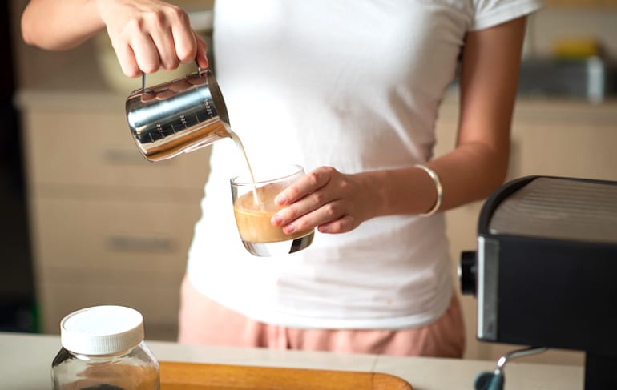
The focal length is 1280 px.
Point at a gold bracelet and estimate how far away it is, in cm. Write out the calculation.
Position in the image: (437, 188)
Opposite edges: (429, 167), (436, 211)
Apparent size = √((436 - 429)² + (211 - 167)²) = 45 px
Physical size ≈ 4.8 cm
Distance from the camera = focal length · physical size / apparent size = 1280 · 4.8 / 45 = 136.5 cm
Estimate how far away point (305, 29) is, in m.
1.418
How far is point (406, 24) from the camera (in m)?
1.400
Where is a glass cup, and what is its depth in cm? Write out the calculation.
Position in the image: (264, 210)
Opposite edges: (259, 170), (272, 255)
Apparent size = √((272 - 259)² + (255 - 170)²) = 86 px
Physical size ≈ 8.4 cm
Distance from the camera = focal length · physical size / apparent size = 1280 · 8.4 / 86 = 125.0 cm
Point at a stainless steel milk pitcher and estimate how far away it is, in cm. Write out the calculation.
Position in the image: (177, 115)
Opposite edges: (131, 130), (223, 101)
Apparent size = √((223 - 131)² + (130 - 101)²) = 96 px
Physical size ≈ 9.6 cm
Distance from the camera = focal length · physical size / apparent size = 1280 · 9.6 / 96 = 128.0 cm
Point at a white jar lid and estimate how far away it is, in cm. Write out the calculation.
Position in the image: (102, 330)
Opposite edges: (60, 334), (143, 326)
Apparent size = √((143 - 60)² + (334 - 326)²) = 83 px
Physical size ≈ 7.4 cm
Distance from the camera = focal length · physical size / apparent size = 1280 · 7.4 / 83 = 114.1 cm
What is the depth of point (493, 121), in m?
1.444
